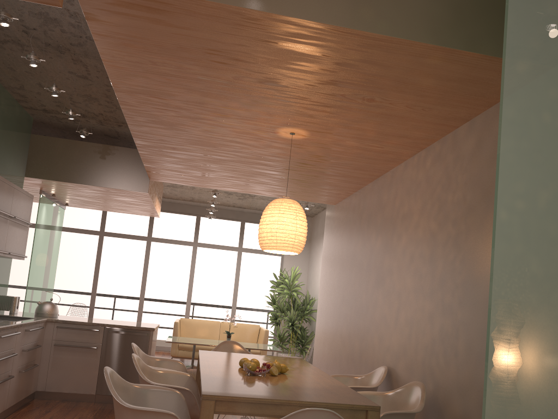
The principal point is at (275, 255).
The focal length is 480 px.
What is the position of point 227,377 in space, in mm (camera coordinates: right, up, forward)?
(-322, -814, 3225)

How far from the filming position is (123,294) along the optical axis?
1054 centimetres

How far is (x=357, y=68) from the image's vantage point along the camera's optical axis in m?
2.91

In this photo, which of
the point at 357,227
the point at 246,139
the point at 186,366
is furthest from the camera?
the point at 186,366

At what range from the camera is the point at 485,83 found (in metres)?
2.94

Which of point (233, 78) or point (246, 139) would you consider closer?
point (233, 78)

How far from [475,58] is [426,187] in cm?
150

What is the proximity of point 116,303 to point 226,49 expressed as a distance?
28.2 ft

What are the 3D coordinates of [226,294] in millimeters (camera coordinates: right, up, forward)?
(-1102, -862, 10911)

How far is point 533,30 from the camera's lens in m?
1.46

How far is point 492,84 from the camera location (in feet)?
9.62

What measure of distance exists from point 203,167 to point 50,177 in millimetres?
2229

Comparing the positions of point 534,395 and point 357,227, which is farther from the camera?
point 357,227

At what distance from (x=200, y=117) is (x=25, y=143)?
336 cm

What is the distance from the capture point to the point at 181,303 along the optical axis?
10.7m

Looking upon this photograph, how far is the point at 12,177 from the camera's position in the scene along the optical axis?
230 inches

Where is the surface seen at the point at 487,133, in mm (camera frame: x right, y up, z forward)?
(1436, 827, 3257)

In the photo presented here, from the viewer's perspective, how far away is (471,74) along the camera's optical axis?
9.32 feet

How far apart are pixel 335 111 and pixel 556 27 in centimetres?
218

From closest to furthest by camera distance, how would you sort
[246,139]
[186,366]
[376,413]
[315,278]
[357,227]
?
[376,413] < [246,139] < [357,227] < [186,366] < [315,278]

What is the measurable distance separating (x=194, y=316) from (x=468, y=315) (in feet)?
26.8

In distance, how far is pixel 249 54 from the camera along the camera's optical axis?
9.40ft

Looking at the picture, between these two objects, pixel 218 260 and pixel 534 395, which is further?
pixel 218 260
